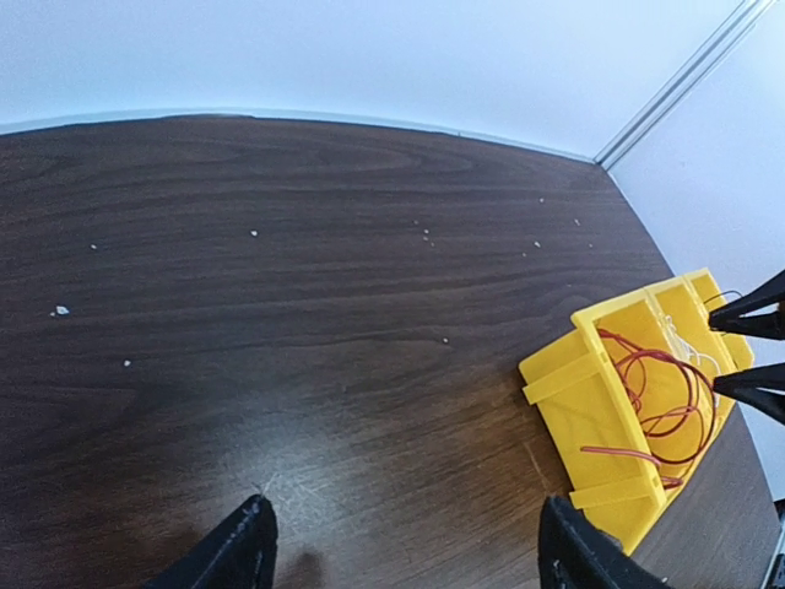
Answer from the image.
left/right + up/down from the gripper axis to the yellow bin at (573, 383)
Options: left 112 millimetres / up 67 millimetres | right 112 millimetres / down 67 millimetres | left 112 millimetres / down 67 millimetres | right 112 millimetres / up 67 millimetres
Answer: right 112 millimetres / down 67 millimetres
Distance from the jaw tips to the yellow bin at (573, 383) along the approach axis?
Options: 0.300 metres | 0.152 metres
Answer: 0.152 metres
